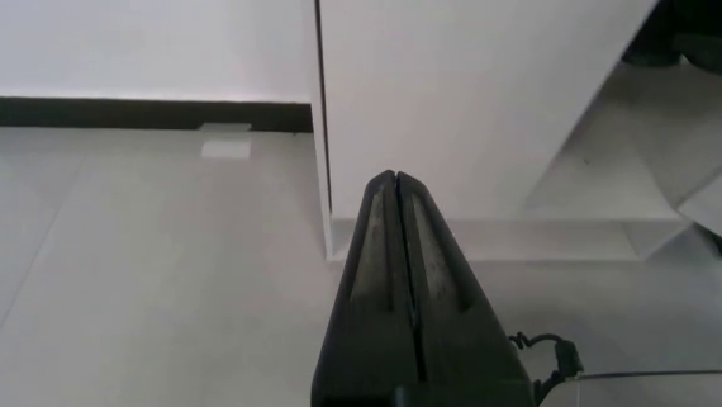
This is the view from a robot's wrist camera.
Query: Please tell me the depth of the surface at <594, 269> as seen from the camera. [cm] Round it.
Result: About 48 centimetres
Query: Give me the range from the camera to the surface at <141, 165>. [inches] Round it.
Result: About 20 inches
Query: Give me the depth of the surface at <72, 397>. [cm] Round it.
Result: About 37 centimetres
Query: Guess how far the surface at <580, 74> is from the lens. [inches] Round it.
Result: About 10 inches
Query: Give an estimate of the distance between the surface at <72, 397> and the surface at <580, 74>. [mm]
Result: About 494 millimetres
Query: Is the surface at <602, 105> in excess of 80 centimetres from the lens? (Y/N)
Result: N
